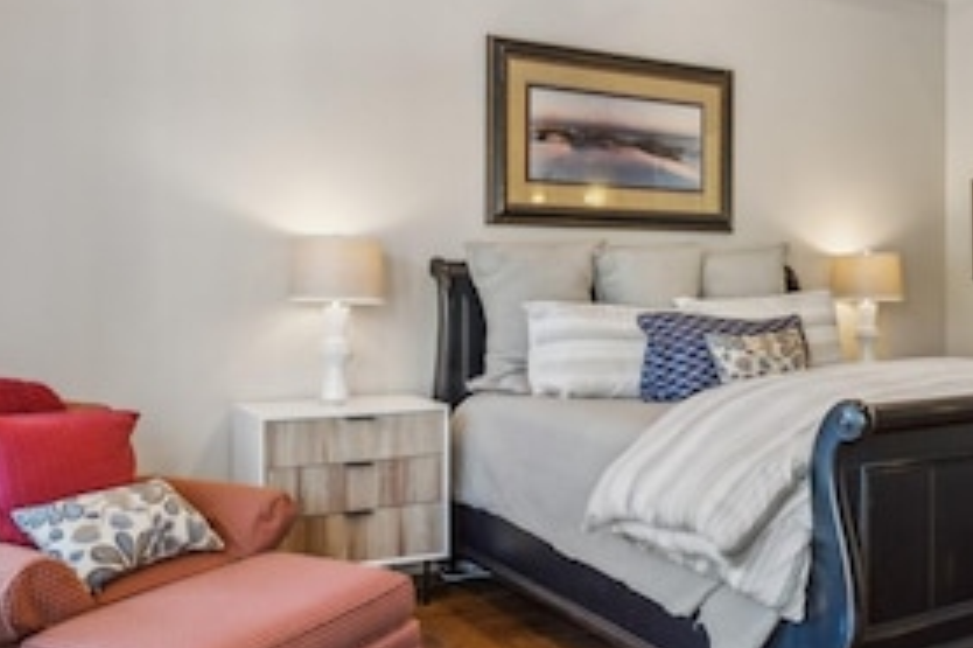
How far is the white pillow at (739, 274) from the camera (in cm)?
446.9
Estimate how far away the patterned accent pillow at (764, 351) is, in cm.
362.5
